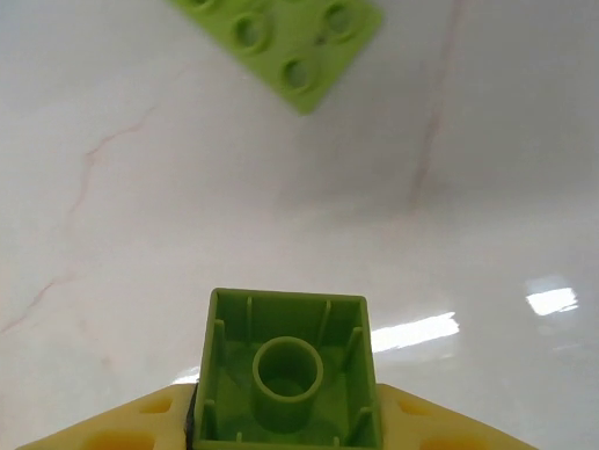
Q: Which one is deeper in the image, the small lime brick at (285, 368) or the surface at (80, 129)?
A: surface at (80, 129)
Q: Which one's further back, the surface at (205, 409) or the surface at (187, 167)?
A: surface at (187, 167)
Q: What's the range from the camera to the surface at (399, 298) in millimetres? Just the number.
A: 142
Q: camera to the surface at (231, 375) distance pls
(in millimetres) Just the number.
A: 92
